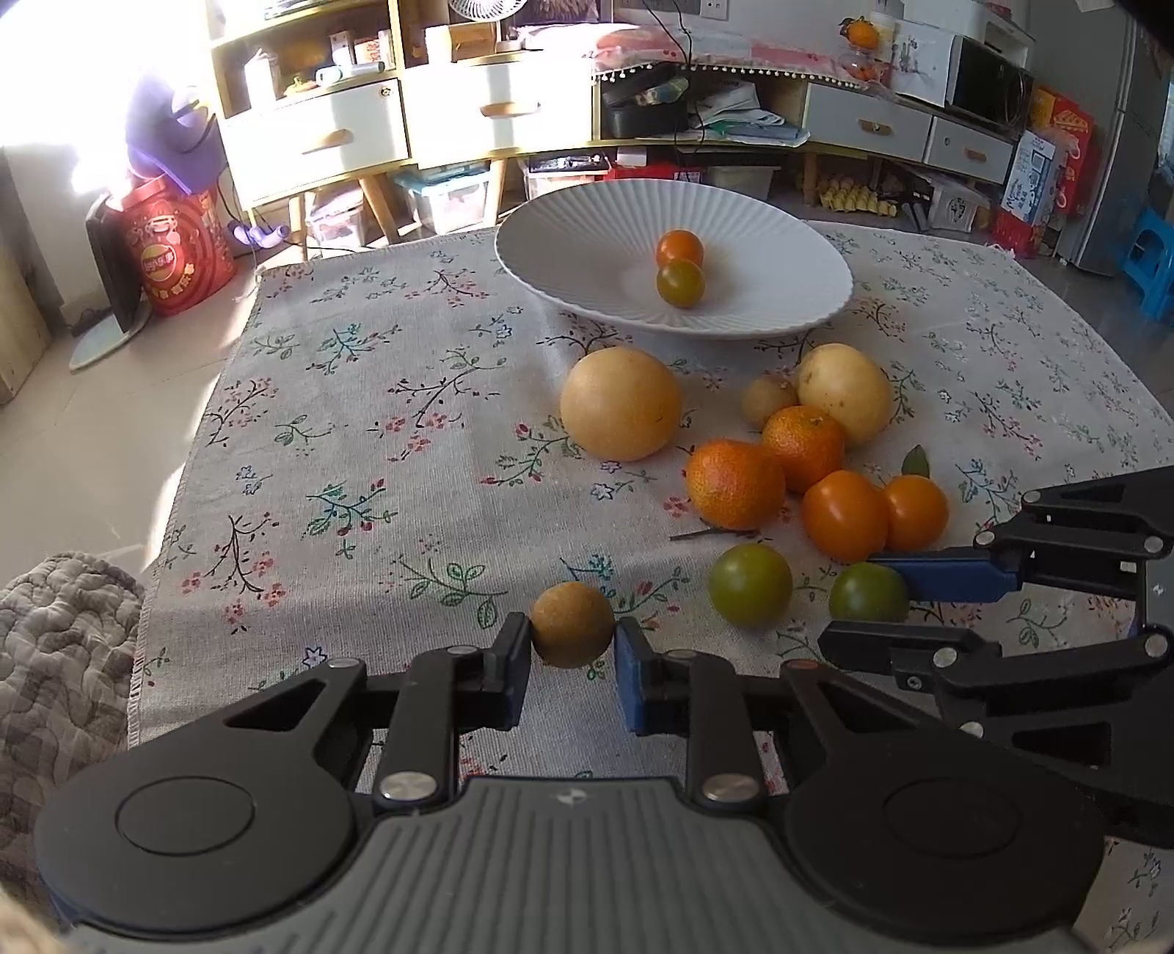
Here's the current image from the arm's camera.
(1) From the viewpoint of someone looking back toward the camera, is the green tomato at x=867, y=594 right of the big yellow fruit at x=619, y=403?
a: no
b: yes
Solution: a
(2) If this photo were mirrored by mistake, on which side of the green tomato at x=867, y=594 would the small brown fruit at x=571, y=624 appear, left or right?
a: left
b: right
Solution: b
